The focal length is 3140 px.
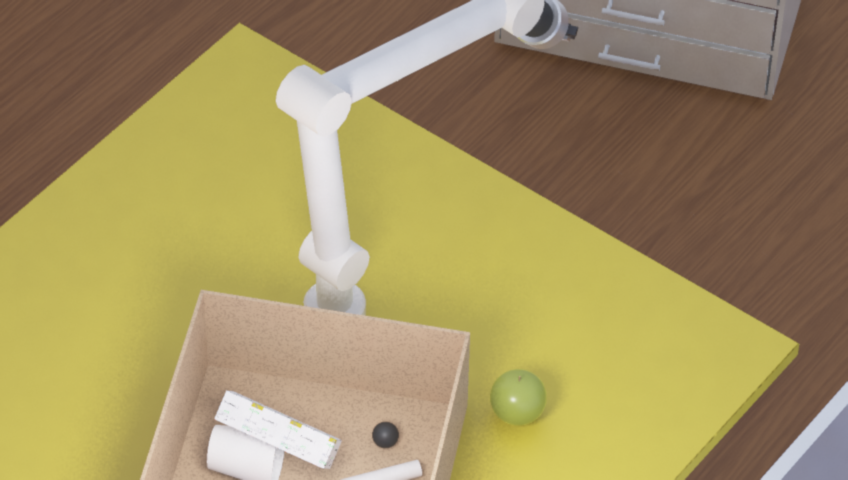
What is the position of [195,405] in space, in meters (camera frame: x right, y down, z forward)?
(-0.339, 0.245, 4.659)

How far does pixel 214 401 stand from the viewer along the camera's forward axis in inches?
183.69

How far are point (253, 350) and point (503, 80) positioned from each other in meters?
1.637

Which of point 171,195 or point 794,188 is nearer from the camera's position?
point 171,195

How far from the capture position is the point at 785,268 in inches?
230.74

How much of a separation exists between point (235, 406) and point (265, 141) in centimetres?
66.9

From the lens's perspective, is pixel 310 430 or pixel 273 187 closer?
pixel 310 430

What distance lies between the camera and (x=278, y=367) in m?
4.682

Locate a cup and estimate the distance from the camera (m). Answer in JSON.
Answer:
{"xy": [243, 455], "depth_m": 4.506}

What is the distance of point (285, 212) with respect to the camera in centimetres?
492.0

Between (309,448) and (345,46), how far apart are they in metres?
1.905

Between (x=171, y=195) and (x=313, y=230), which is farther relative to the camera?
(x=171, y=195)

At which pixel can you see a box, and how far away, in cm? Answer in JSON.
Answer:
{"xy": [278, 429], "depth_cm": 446.4}

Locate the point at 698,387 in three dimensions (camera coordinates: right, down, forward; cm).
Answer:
(41.0, 22.1, 469.9)

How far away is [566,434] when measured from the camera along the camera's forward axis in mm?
4637

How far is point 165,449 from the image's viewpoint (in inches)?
176.39

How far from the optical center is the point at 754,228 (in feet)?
19.442

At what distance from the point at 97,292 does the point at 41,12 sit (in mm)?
1593

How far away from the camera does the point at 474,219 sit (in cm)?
491.6
